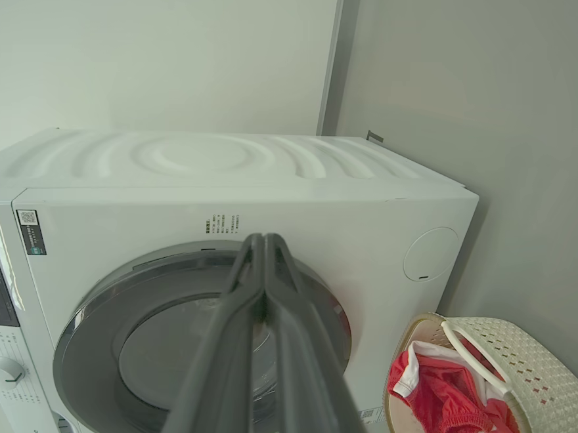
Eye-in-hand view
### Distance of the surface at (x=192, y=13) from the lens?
73.9 centimeters

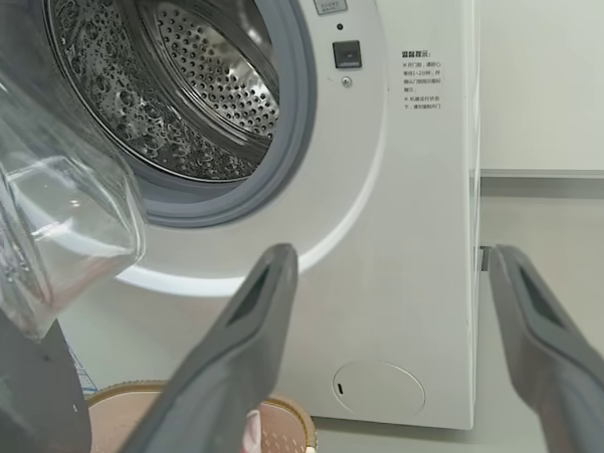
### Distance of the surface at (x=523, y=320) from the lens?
7.8 centimeters

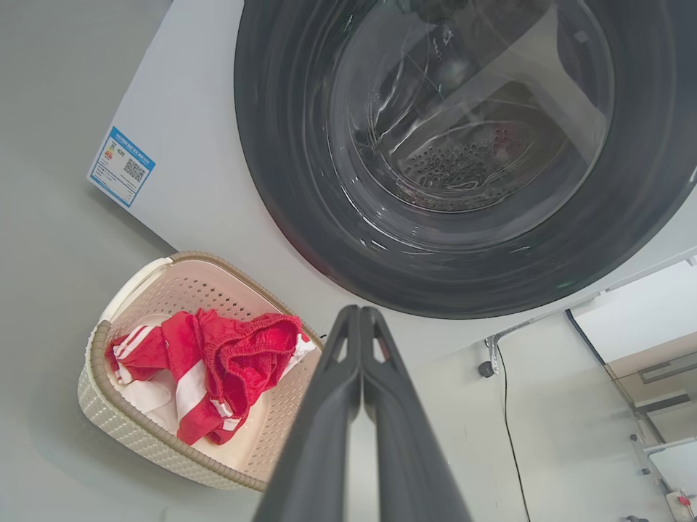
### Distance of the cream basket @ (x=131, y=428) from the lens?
30.4 centimeters

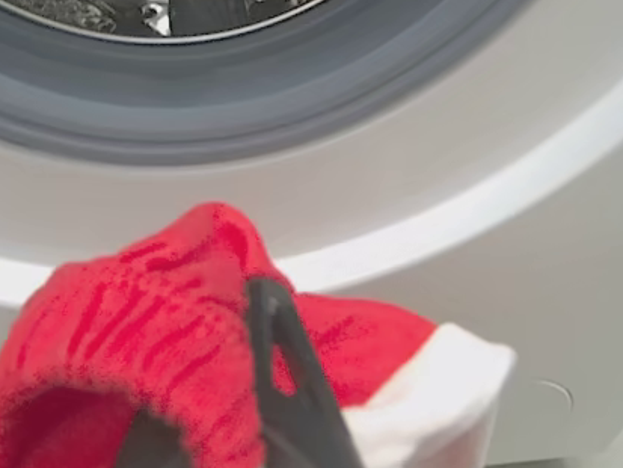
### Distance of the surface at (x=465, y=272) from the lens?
36.8 centimeters

